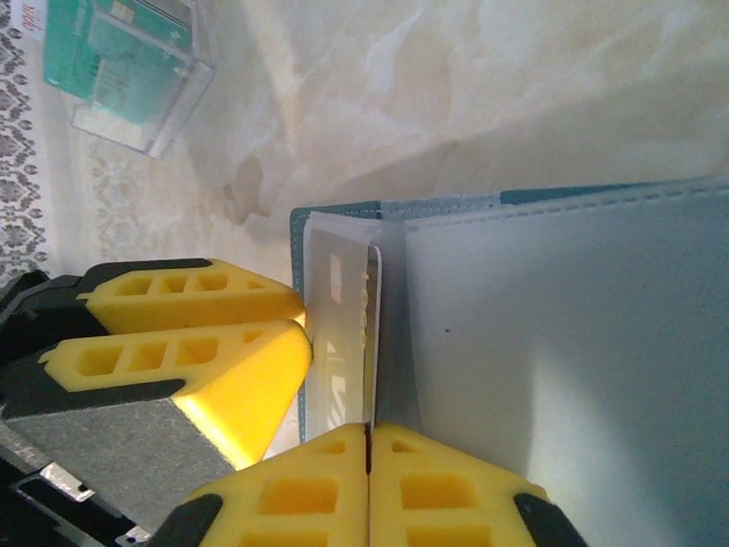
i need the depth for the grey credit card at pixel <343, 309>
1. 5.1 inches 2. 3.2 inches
1
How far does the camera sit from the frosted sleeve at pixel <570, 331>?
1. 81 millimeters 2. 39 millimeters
1
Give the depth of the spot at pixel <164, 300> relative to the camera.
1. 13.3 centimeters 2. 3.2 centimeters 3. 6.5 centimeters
1
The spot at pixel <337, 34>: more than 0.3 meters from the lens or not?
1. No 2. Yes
1
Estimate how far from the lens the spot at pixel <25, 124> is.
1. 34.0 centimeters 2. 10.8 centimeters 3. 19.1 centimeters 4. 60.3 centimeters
4
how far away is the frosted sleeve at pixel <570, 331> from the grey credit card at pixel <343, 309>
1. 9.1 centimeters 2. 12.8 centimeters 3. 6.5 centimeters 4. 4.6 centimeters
3
